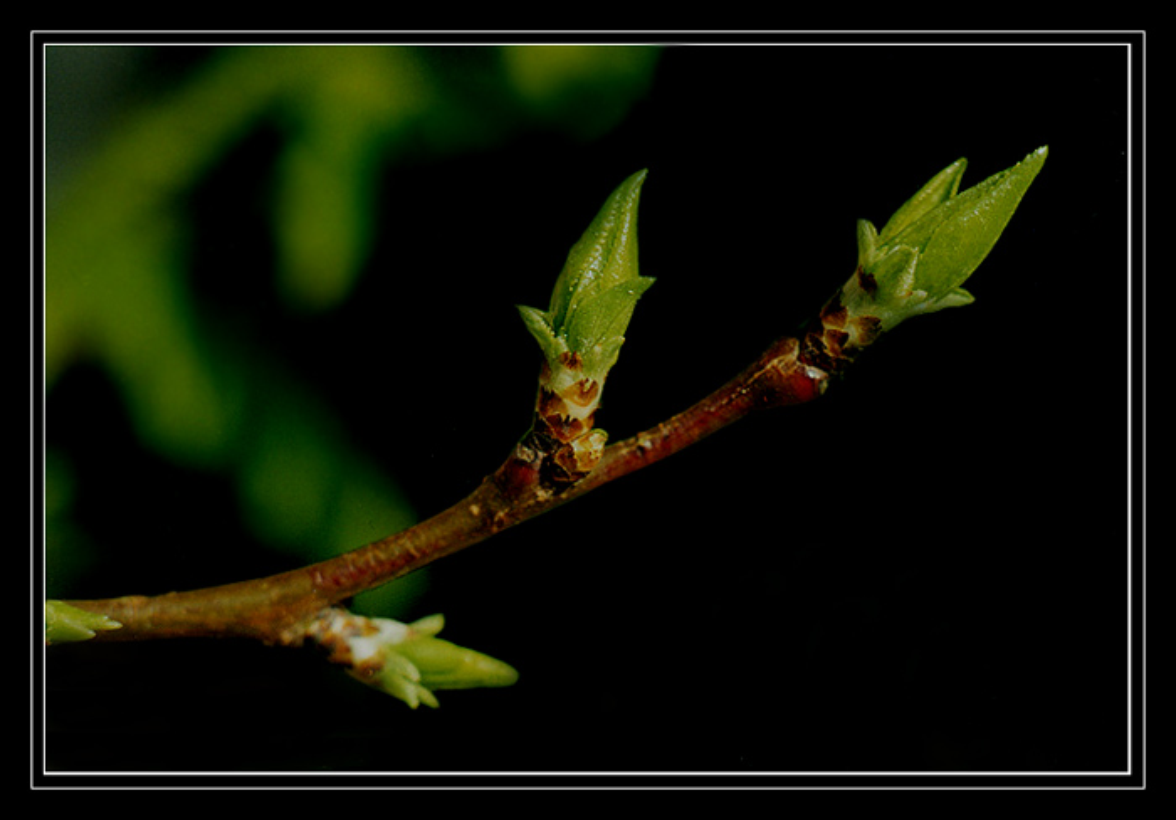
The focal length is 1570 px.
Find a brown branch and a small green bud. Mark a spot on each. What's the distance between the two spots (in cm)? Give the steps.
Brown branch: pixel (452, 528), depth ~ 11.7 cm
Small green bud: pixel (595, 289), depth ~ 11.3 cm
Offset in the image plane ~ 2.0 cm
Depth offset = 11.7 - 11.3 = 0.4 cm
Distance = sqrt(offset in the image plane**2 + depth offset**2) = sqrt(2.0**2 + 0.4**2) = 2.0 cm
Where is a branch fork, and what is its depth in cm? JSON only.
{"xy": [570, 437], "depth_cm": 11.3}
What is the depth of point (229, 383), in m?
0.141
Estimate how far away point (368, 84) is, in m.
0.139
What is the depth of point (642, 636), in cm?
14.1
